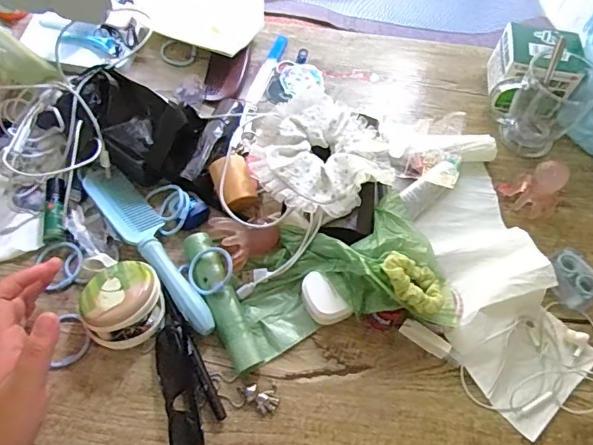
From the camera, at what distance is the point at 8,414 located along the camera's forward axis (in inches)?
13.30

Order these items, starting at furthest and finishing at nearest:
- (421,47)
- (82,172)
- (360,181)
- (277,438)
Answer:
(421,47) > (82,172) > (360,181) > (277,438)

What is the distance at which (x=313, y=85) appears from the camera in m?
0.619

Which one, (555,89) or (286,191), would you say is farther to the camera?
(555,89)

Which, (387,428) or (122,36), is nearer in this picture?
(387,428)

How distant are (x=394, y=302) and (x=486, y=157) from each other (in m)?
0.242

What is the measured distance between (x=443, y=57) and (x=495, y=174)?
20.0cm

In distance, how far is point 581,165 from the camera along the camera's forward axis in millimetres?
587

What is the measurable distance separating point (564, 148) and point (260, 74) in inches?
15.38

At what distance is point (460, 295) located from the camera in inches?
18.23

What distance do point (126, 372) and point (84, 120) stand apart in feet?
0.841

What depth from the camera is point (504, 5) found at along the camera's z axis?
1035 millimetres

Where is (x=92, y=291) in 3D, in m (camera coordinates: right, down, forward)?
(-0.183, 0.061, 0.428)

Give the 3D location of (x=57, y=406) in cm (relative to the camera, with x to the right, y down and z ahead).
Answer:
(-20.6, 15.8, 41.3)

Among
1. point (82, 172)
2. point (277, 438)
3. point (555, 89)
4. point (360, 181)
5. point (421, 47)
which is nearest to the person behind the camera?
point (277, 438)

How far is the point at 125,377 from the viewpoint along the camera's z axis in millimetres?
427

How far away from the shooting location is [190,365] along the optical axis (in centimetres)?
41.6

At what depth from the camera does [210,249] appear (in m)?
0.465

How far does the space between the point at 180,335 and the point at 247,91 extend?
321 mm

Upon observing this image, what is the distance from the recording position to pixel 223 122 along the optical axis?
1.793 ft

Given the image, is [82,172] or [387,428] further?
[82,172]

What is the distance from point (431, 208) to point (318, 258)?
15.2 cm

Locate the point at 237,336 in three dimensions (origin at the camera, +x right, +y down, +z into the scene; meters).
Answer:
(-0.053, 0.102, 0.430)
